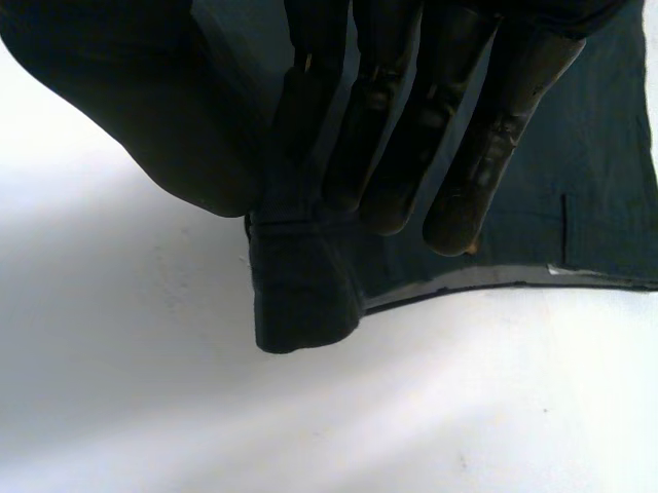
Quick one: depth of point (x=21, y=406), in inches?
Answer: ~6 in
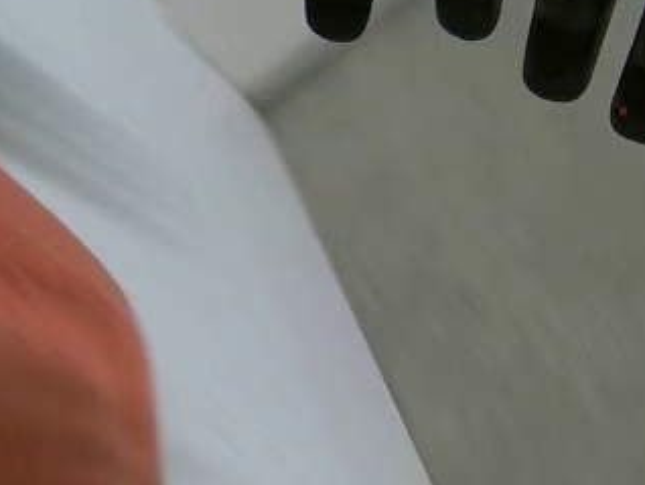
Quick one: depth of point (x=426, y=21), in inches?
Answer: ~33 in
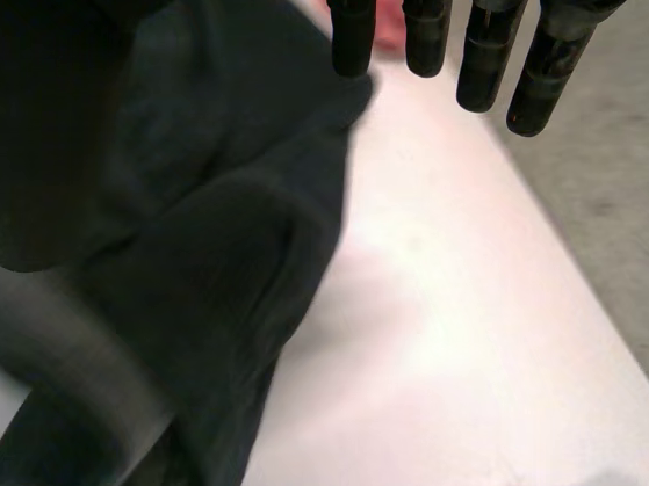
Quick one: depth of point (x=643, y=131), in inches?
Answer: ~23 in
